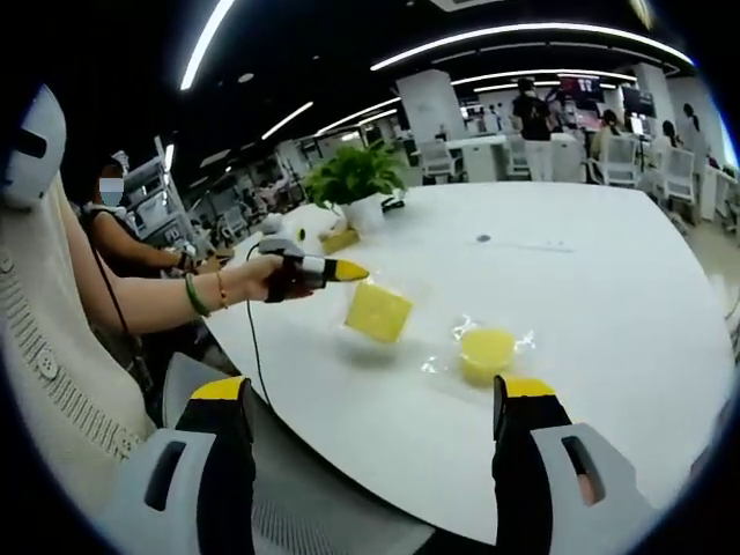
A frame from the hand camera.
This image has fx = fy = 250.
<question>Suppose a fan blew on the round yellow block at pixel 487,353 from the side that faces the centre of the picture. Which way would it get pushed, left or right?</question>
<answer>Right.</answer>
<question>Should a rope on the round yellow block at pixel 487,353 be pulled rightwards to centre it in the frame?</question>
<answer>No.</answer>
